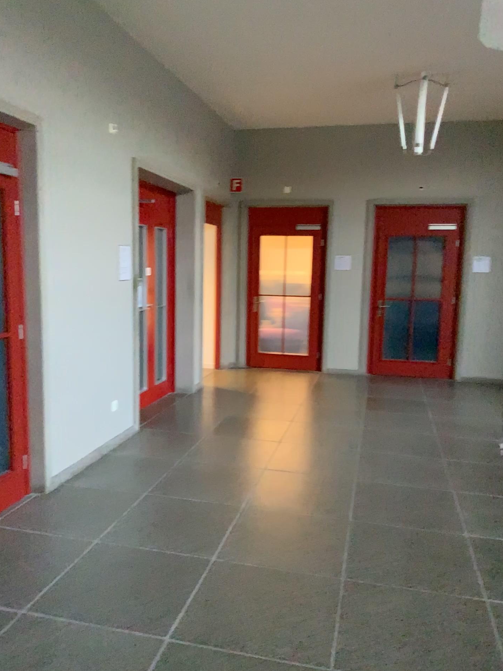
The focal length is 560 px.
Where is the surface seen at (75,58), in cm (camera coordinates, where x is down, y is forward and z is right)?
(-197, 398, -125)

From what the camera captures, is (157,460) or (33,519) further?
(157,460)

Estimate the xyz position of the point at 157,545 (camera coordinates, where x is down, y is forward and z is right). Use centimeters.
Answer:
(117, 314, -52)

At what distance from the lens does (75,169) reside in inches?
160

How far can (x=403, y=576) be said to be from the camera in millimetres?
2906

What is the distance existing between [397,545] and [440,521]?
47 centimetres

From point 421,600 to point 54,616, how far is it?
1.70m

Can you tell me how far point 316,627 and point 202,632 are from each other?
0.50 m

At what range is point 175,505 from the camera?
3.66 meters

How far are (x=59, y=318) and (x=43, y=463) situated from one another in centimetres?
100

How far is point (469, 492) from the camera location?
13.1 feet

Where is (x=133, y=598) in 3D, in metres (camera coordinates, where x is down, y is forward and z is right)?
(1.23, 2.65, -0.55)

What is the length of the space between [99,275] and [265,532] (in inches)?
96.0

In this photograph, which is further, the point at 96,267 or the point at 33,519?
the point at 96,267

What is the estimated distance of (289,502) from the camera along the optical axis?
3738mm

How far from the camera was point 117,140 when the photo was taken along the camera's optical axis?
4672 millimetres

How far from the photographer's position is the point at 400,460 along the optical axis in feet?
15.0

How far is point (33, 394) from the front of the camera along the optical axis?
3.71 meters

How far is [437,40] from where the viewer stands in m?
4.55

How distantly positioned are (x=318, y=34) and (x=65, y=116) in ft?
7.22
